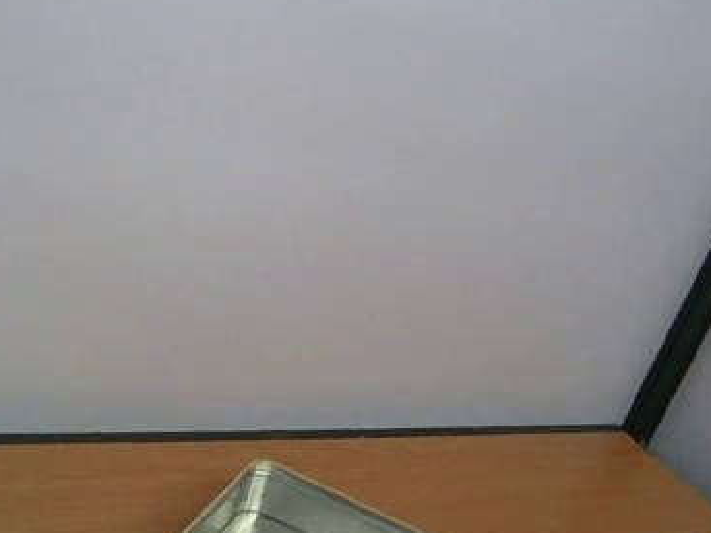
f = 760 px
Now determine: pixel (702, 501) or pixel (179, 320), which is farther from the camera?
In this photo, of pixel (702, 501) and pixel (179, 320), the more distant one is pixel (702, 501).
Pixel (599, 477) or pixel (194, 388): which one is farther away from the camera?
Measured from the camera, the farther of pixel (599, 477) and pixel (194, 388) is pixel (599, 477).
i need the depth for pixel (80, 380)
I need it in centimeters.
Measured from the camera, pixel (80, 380) is 66.0 centimetres away.
